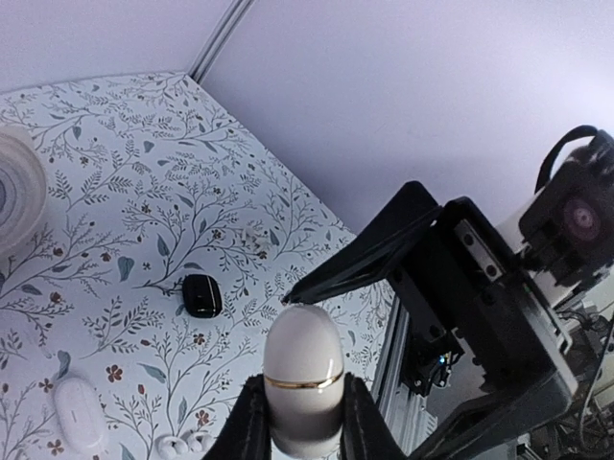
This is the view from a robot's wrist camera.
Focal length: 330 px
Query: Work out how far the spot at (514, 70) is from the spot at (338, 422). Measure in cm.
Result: Around 68.0 centimeters.
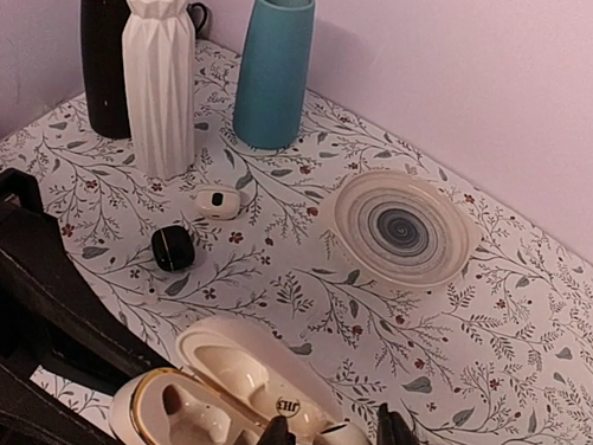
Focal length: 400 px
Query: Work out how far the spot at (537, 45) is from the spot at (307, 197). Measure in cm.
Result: Around 36.7 centimeters.
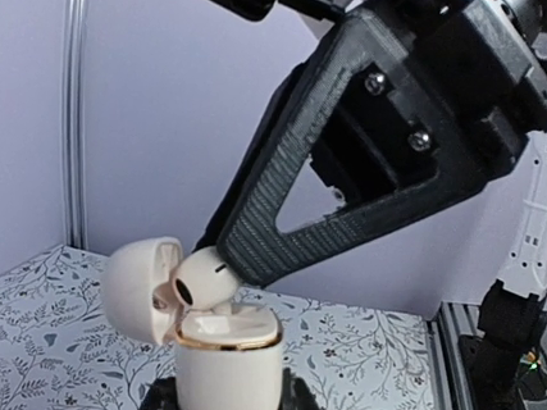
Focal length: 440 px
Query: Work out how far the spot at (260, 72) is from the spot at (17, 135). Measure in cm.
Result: Around 43.3 centimeters.
